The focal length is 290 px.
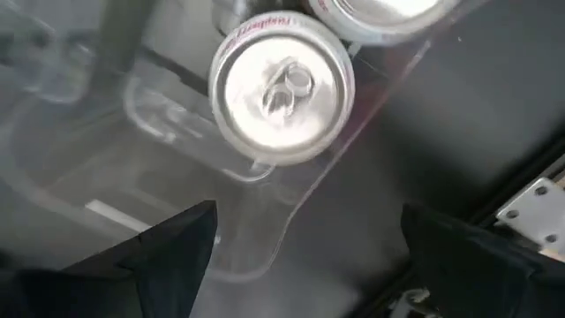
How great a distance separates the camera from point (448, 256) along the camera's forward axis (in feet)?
0.265

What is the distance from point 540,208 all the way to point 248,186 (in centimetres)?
27.3

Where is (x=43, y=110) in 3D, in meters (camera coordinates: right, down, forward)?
(-0.213, -0.045, 0.252)

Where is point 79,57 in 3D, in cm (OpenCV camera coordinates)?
(-16.6, -8.4, 23.1)

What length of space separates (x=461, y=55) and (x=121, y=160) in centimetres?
31.4

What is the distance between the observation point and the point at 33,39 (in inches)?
8.87

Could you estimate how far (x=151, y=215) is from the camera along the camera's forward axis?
305 millimetres

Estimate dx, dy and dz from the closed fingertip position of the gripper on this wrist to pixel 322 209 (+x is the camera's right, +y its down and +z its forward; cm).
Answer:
(3.1, 3.2, 18.9)

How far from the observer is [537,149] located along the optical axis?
26.1 cm

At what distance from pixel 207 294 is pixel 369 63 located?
32.7 centimetres

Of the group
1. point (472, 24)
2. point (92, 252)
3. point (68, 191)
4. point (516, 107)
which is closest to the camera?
point (472, 24)

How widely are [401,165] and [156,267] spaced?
0.252 m

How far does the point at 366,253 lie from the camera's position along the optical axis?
0.326 meters

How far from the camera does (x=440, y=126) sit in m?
0.254

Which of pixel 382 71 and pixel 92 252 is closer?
pixel 382 71

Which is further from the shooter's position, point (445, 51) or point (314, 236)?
point (314, 236)

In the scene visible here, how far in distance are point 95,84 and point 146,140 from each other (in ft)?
0.201

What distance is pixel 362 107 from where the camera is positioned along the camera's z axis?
24.8 centimetres

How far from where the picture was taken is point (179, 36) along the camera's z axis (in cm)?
22.3

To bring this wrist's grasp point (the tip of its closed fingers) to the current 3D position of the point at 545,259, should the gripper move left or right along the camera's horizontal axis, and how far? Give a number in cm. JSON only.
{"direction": "right", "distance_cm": 4.8}

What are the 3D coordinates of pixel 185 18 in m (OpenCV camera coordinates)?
(-0.074, -0.109, 0.217)

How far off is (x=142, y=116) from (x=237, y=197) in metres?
0.116

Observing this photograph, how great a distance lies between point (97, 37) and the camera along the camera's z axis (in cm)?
22.4

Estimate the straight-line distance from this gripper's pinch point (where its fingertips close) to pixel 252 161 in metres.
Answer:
0.170

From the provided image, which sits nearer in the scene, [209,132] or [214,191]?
[209,132]

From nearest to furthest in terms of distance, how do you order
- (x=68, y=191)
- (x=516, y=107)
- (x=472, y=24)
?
(x=472, y=24) < (x=516, y=107) < (x=68, y=191)

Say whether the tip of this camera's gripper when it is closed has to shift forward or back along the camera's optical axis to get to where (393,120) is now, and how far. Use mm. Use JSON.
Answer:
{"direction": "forward", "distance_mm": 143}
